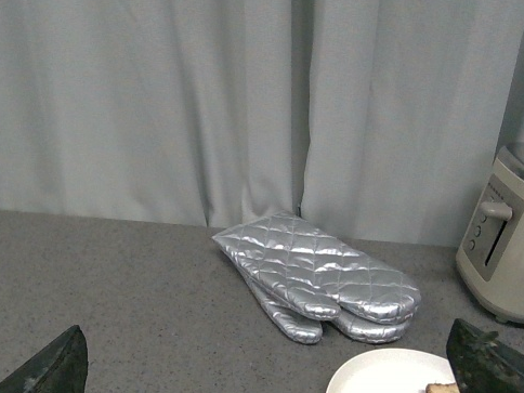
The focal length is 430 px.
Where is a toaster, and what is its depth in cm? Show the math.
Pixel: (511, 256)
Edges: (512, 144), (512, 321)
Size in the image = 321 - 144 = 177 px
Real size ≈ 21.9 cm
Depth = focal length × real size / size in the image = 430 × 21.9 / 177 = 53.2 cm
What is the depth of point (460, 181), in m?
0.618
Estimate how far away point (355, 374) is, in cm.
45.5
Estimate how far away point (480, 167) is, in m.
0.600
